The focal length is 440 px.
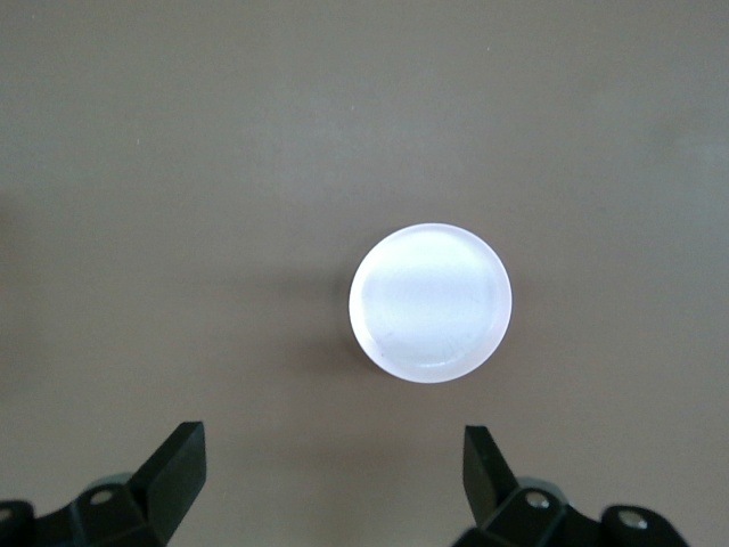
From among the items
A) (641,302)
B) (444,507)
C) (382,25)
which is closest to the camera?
(382,25)

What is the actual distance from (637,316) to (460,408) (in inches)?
9.45

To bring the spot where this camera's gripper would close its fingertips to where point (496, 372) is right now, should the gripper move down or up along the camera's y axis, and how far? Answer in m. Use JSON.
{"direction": "down", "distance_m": 0.058}

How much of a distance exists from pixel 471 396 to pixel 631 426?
209 mm

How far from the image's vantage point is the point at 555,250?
51.4 centimetres

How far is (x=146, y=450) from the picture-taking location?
546mm

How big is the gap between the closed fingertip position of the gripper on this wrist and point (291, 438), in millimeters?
416

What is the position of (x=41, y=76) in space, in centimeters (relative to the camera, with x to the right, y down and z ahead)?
(-35.6, -21.7, 47.8)

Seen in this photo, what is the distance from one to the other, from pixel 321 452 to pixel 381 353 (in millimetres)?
151

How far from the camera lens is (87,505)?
0.10 m

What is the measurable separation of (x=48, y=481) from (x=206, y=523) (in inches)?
8.04

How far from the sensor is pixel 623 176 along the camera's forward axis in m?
0.50

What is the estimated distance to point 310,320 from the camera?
0.52 meters

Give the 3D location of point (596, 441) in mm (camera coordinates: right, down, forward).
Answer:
(288, 209, 551)

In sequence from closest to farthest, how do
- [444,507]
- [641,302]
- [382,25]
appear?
[382,25] → [641,302] → [444,507]

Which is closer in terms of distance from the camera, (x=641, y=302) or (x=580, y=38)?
(x=580, y=38)

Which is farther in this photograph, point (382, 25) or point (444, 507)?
point (444, 507)

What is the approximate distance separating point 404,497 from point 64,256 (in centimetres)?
50.6

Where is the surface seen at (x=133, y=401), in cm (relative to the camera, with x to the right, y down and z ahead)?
(-28.6, 15.5, 53.6)

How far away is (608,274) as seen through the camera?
1.703 feet

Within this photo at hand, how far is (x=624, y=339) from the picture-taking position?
0.53 m

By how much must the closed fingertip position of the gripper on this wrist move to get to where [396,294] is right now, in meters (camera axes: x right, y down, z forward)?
(0.045, -0.037, 0.352)

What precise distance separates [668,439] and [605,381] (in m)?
0.12

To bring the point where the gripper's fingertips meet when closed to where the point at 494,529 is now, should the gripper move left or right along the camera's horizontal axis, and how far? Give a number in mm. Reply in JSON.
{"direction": "right", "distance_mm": 38}

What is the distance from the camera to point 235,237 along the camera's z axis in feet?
1.66

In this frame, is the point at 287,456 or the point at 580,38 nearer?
the point at 580,38

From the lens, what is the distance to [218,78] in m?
0.48
